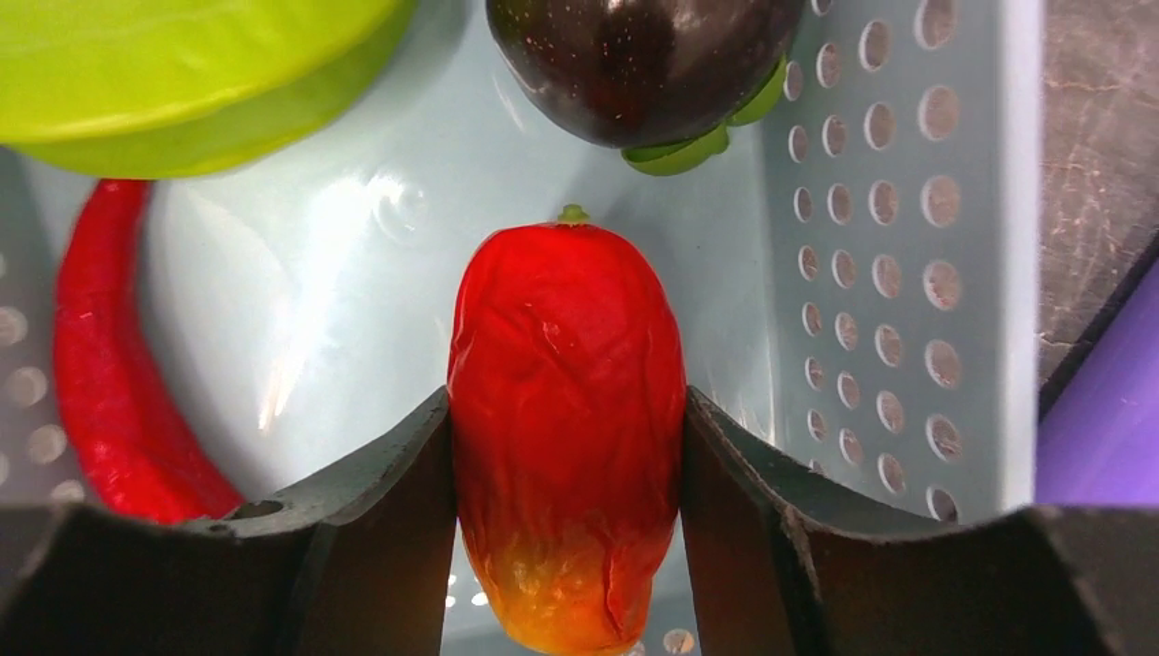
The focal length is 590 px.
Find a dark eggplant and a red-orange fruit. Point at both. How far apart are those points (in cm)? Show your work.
Dark eggplant: pixel (643, 62), depth ≈ 10.9 cm
Red-orange fruit: pixel (567, 424), depth ≈ 11.2 cm
Offset in the image plane ≈ 6.9 cm
Depth offset = 11.2 − 10.9 = 0.3 cm
Distance = √(offset in the image plane² + depth offset²) = √(6.9² + 0.3²) = 6.9 cm
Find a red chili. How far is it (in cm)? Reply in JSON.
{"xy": [110, 369], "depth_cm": 14.1}
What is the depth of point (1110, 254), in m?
0.184
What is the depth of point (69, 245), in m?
0.141
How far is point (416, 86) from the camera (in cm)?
15.3
